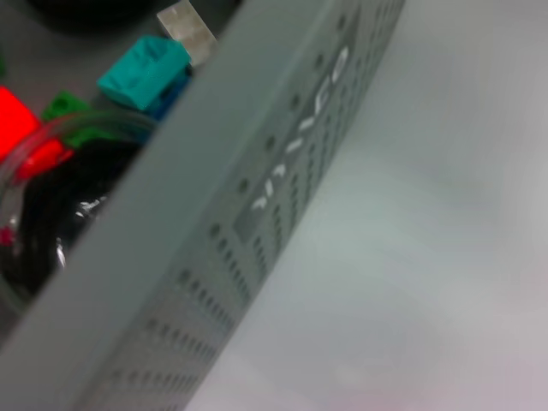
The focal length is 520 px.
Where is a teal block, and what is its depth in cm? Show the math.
Location: (152, 63)
Edges: (116, 101), (176, 41)
Size in pixels = √((176 − 116)² + (101 − 41)²) = 85 px
Real size ≈ 3.6 cm
Depth = focal length × real size ÷ size in pixels = 520 × 3.6 ÷ 85 = 22.0 cm
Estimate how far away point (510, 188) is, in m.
0.22
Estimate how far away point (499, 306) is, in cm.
20.9
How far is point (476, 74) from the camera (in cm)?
23.9
